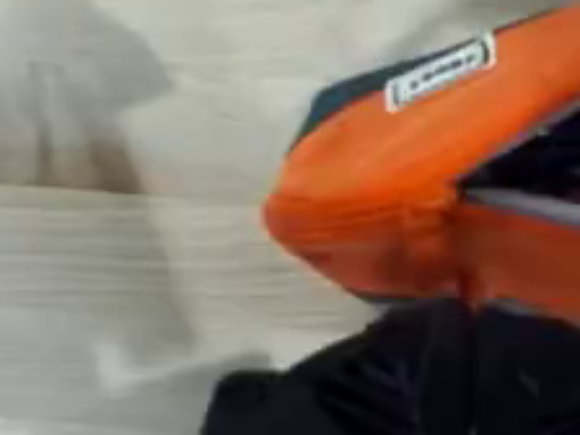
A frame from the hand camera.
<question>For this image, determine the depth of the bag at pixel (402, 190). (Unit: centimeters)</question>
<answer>I'd estimate 24 centimeters.</answer>
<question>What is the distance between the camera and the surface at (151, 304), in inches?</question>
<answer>Depth: 15 inches.</answer>
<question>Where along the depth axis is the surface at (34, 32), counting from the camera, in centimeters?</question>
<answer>Depth: 37 centimeters.</answer>
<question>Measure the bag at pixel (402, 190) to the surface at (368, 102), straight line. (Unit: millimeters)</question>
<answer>I'd say 68 millimeters.</answer>
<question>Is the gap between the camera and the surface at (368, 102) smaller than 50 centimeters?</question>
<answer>yes</answer>
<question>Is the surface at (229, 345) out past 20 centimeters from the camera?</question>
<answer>yes</answer>
